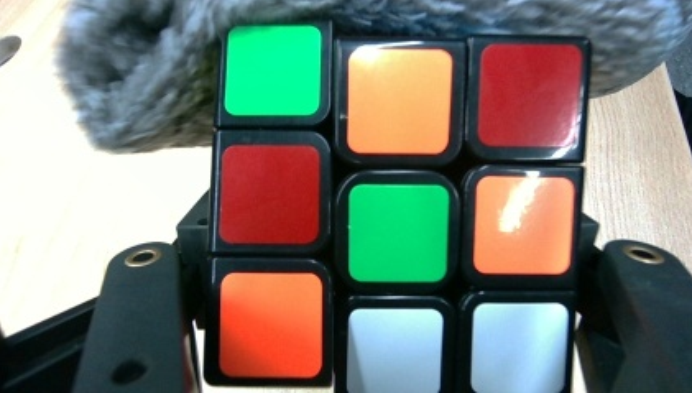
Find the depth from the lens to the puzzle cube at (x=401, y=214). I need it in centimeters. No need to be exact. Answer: 7
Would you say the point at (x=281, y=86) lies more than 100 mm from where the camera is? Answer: no
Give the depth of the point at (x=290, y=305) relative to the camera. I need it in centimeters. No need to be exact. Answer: 7
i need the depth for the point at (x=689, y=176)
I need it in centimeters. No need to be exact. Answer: 16
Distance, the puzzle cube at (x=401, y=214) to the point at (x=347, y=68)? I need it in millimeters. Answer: 29
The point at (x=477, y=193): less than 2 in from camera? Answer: no
